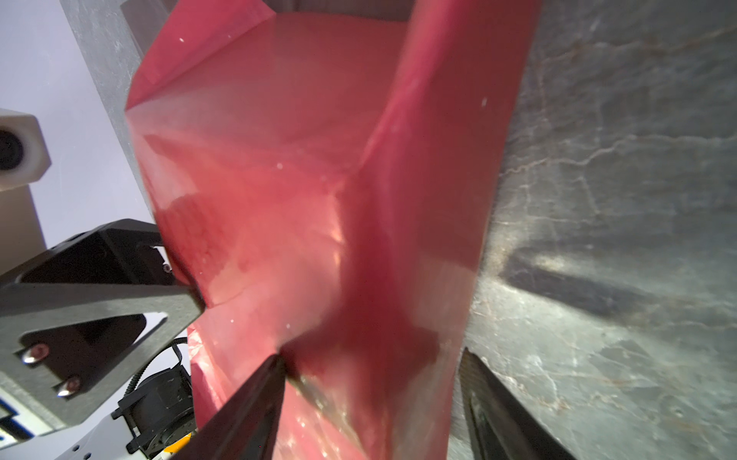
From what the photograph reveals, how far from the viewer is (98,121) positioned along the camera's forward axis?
1.508 feet

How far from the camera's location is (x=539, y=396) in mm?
121

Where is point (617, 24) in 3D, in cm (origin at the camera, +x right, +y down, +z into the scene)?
(6.5, -4.9, 6.8)

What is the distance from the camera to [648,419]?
0.315 feet

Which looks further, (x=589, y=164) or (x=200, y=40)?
(x=200, y=40)

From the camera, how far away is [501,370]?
0.128 metres

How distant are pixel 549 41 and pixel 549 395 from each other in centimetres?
13.4

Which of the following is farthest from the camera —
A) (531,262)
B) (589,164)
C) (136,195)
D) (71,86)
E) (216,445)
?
(136,195)

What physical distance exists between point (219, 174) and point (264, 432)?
7.6 centimetres

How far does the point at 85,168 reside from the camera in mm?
463

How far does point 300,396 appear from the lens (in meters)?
0.096

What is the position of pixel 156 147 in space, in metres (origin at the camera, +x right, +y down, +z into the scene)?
(-0.081, -0.026, 0.097)

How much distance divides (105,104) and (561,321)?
0.663 m

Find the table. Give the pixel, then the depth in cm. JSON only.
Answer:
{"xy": [618, 200], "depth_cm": 8.0}

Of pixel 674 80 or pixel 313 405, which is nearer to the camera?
pixel 674 80

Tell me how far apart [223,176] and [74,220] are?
2.102 feet

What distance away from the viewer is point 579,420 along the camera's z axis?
11.3cm

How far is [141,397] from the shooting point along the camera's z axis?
34.1 cm
